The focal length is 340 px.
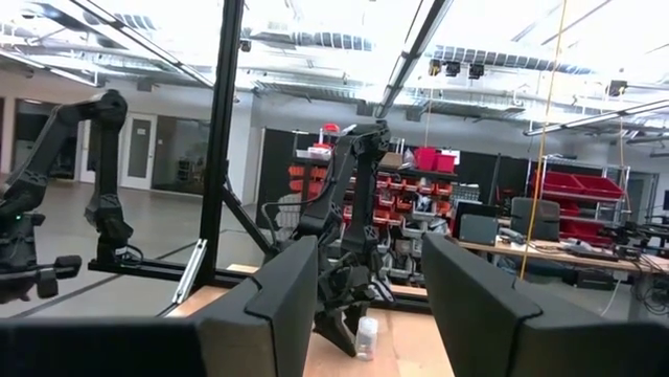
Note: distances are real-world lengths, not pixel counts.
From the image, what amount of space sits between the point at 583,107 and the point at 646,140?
1.092 metres

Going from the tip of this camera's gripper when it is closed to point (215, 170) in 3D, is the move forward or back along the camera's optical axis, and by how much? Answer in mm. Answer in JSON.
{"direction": "forward", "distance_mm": 652}

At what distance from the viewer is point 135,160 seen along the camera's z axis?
5.319m

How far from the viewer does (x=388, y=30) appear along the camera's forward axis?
3551 mm

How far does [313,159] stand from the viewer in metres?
2.846

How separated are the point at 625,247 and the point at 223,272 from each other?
3.063 m

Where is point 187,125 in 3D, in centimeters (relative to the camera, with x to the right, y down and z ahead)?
(-239.0, -105.7, 537.4)

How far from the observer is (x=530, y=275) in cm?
330.3

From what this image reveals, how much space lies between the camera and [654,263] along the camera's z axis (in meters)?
2.326

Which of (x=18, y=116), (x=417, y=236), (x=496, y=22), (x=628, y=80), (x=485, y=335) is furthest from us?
(x=18, y=116)

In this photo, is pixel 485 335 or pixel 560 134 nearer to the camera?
pixel 485 335

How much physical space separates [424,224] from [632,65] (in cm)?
372.1

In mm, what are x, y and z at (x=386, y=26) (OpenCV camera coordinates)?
(510, -1710, 3496)

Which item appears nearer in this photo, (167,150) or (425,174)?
(425,174)

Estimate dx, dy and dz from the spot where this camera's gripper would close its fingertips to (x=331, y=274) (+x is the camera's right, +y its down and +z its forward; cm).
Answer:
(-2.0, 12.9, 48.8)

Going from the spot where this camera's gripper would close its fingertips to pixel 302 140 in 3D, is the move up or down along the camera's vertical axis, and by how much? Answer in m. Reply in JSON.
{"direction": "up", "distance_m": 0.755}

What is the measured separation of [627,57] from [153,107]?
21.205ft

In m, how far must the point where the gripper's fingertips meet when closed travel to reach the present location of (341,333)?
0.505

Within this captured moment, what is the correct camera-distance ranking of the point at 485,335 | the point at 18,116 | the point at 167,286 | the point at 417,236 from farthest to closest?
the point at 18,116
the point at 417,236
the point at 167,286
the point at 485,335

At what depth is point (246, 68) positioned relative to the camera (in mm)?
4503

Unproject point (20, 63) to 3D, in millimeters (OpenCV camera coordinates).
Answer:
(-4571, -1844, 4830)

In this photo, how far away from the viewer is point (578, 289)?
3.820 meters

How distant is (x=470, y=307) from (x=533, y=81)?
5392 millimetres

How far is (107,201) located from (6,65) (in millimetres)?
6096

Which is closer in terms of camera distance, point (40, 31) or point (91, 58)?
point (40, 31)

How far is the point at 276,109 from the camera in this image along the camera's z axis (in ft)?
17.135

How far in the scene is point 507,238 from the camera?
102.13 inches
